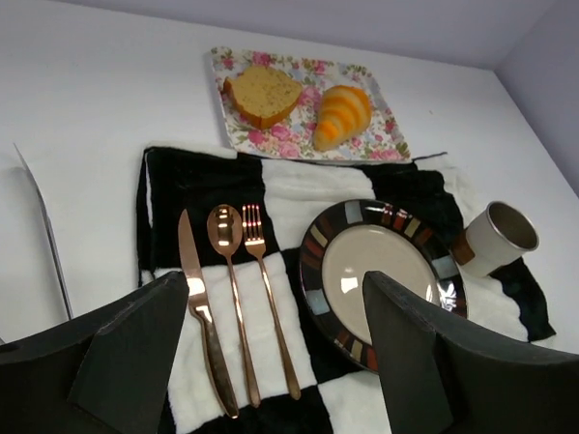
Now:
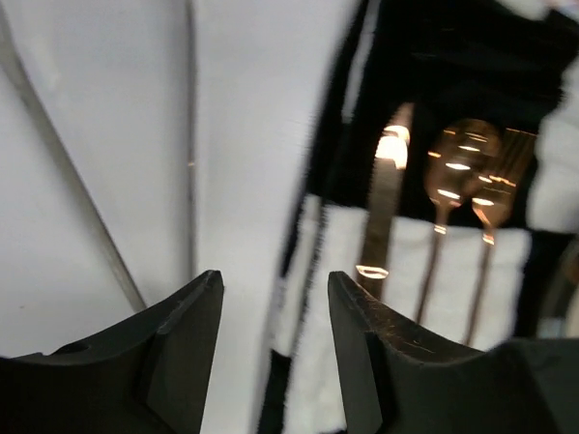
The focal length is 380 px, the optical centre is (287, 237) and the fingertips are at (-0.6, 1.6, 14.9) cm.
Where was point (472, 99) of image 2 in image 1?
[219, 198]
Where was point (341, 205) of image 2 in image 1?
[165, 268]
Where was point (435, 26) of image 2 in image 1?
[184, 172]
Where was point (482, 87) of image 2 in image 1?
[222, 192]
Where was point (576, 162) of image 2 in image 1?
[288, 213]
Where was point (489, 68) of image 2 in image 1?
[221, 183]
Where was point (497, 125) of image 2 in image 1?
[237, 207]
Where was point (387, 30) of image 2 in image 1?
[158, 179]
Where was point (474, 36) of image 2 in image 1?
[206, 171]
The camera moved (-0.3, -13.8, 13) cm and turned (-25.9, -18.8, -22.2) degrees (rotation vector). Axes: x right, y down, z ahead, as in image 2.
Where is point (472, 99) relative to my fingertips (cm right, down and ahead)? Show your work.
Match in image 1: (219, 198)
Lens distortion: small
Corrected for the turn = (219, 198) rotated by (25.9, 18.8, 22.2) degrees = (405, 2)
Disparity in y = 2 − 99 = -97 px
Pixels from centre = 2 − 237 = -235 px
Depth = (focal length × move down − pixels from centre × move ahead) ÷ disparity = (380 × (-13.8) − (-235) × 13) ÷ (-97) = (-5244 − (-3055)) ÷ (-97) = -2189 ÷ (-97) = 22.6 cm
Right of the camera ≈ 11.1 cm
Down from the camera ≈ -8.3 cm
Offset = (right, down, depth) − fingertips = (11.1, -8.3, 22.6) − (-0.6, 1.6, 14.9) = (11.7, -9.9, 7.7) cm
Between the fingers? no
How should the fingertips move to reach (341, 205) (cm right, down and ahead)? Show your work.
Match in image 1: (165, 268)
Lens distortion: small
Corrected for the turn = (165, 268) rotated by (25.9, 18.8, 22.2) degrees = (320, 68)
Disparity in y = 68 − 205 = -137 px
Pixels from centre = 68 − 237 = -169 px
Depth = (focal length × move down − pixels from centre × move ahead) ÷ disparity = (380 × (-13.8) − (-169) × 13) ÷ (-137) = (-5244 − (-2197)) ÷ (-137) = -3047 ÷ (-137) = 22.2 cm
Right of the camera = (x − centre x) × depth ÷ focal length = (341 − 287) × 22.2 ÷ 380 = 3.2 cm
Down from the camera = (y − centre y) × depth ÷ focal length = (205 − 237) × 22.2 ÷ 380 = -1.9 cm
Offset = (right, down, depth) − fingertips = (3.2, -1.9, 22.2) − (-0.6, 1.6, 14.9) = (3.8, -3.5, 7.3) cm
Between the fingers? no
